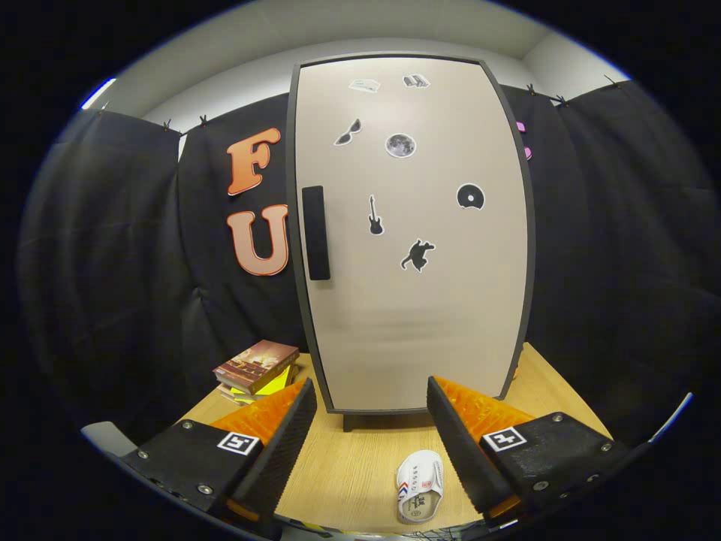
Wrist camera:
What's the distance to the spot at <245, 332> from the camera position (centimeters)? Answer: 98.2 cm
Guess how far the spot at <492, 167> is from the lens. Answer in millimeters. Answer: 283 mm
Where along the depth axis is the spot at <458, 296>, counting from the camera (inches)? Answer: 12.8 in
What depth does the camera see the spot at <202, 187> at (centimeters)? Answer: 88.0 cm
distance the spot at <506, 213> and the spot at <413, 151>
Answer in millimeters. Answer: 163 mm
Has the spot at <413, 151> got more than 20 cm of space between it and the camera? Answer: yes
